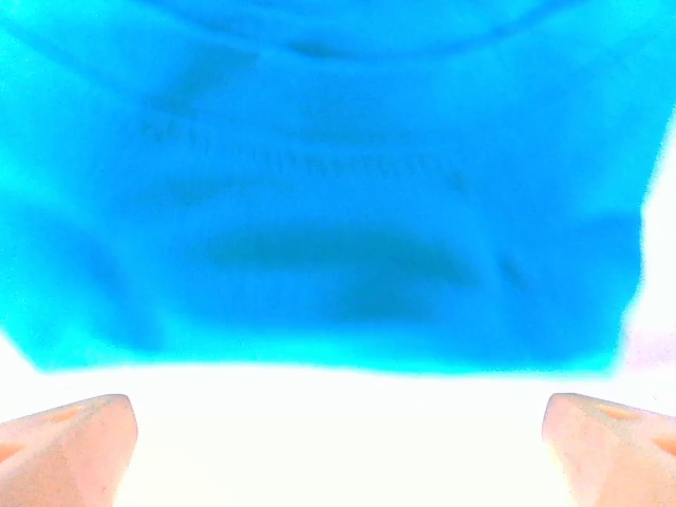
(1) What's the spacing between the jaw tips and the t-shirt located at <327, 201>? Roughly is fine.
Solution: About 66 millimeters.
